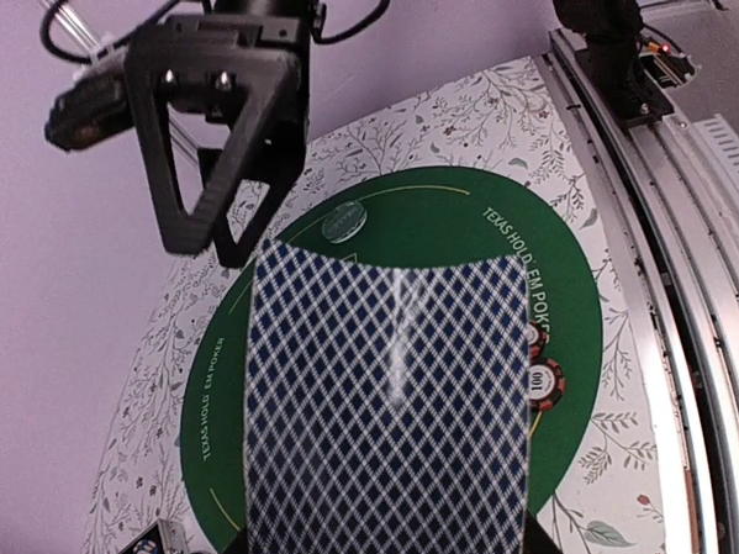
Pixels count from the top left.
[request] Measured only along the gripper's pointing direction, how far away from the fingertips is the metal rail at [691, 309]? I need it in centimetres. No need to be exact.
[reply] 16cm
[request] How far are the pincers' tips from the deck at [389, 420]? I need it in centimetres. No need to be exact.
[reply] 4cm
[request] The metal rail at [691, 309], left or right of the fingertips, and how much? I need it in centimetres. No need to be exact.
[reply] Right: 22cm
